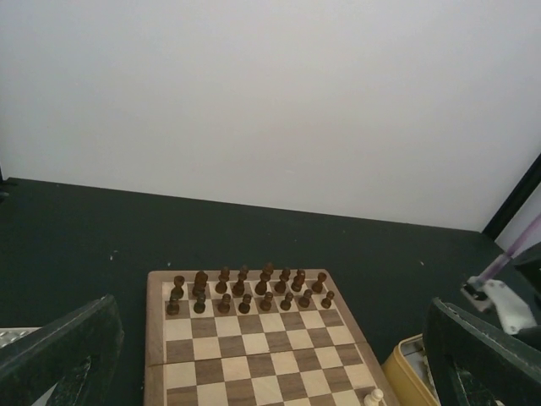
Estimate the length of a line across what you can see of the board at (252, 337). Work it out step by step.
Actual span ≈ 28.7 cm
Endpoints: (146, 337), (363, 337)
Apparent span = 363 - 146 = 217 px
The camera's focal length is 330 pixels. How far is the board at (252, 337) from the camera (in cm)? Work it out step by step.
Distance = focal length · actual span / apparent span = 330 · 28.7 / 217 = 43.6 cm
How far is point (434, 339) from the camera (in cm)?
9.0
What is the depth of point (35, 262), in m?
0.459
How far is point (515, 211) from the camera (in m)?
0.883
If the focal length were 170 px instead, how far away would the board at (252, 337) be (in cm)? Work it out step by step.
Distance = focal length · actual span / apparent span = 170 · 28.7 / 217 = 22.5 cm
